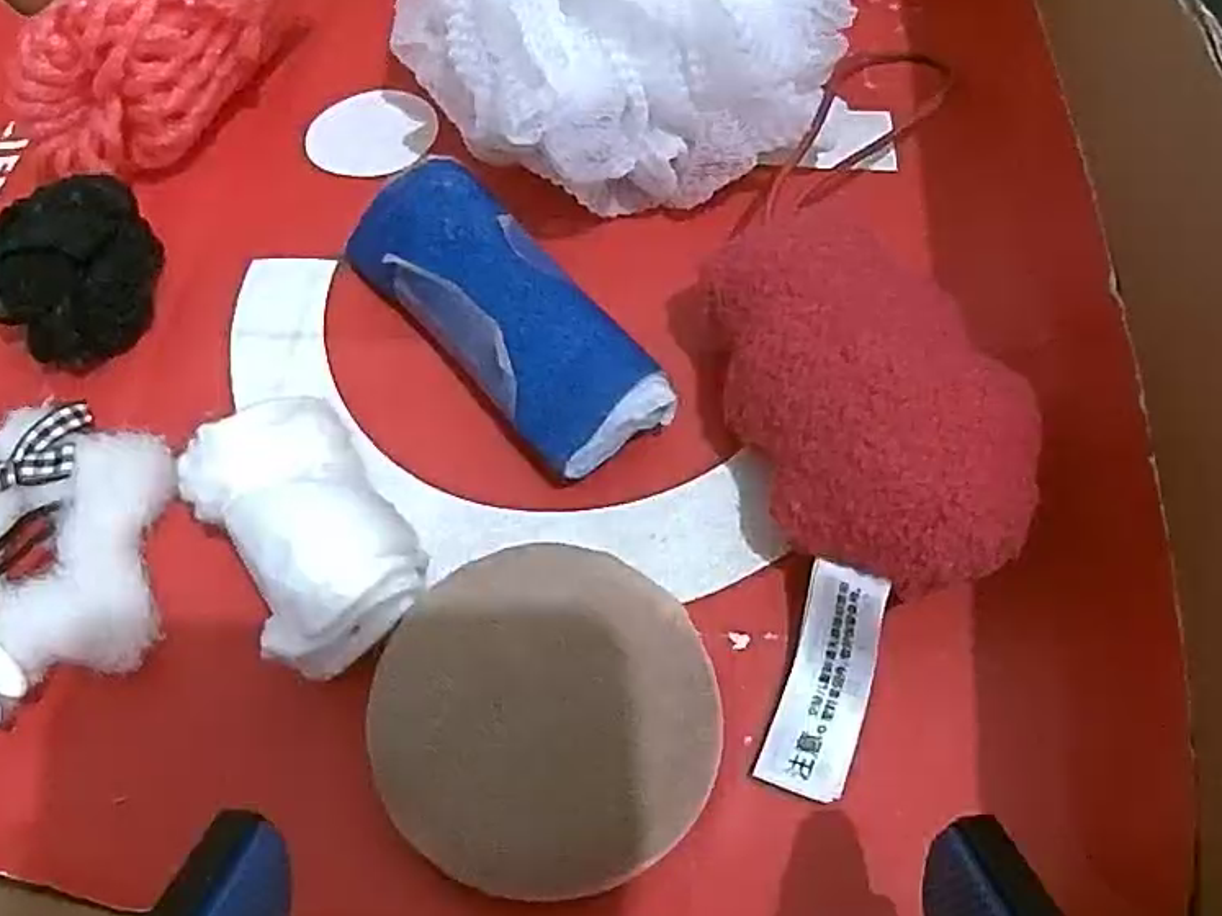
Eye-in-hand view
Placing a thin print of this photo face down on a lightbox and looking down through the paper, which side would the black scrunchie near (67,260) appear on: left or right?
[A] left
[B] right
B
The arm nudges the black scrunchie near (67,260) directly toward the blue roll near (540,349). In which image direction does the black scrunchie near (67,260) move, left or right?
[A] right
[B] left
A
